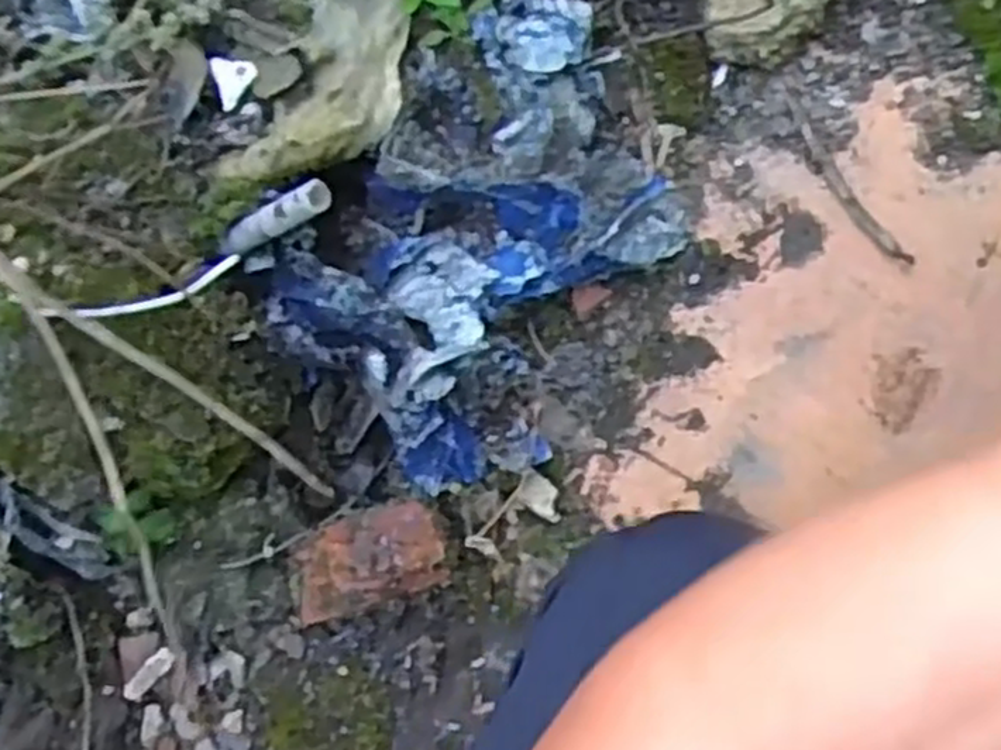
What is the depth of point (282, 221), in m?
0.591
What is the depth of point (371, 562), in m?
0.646
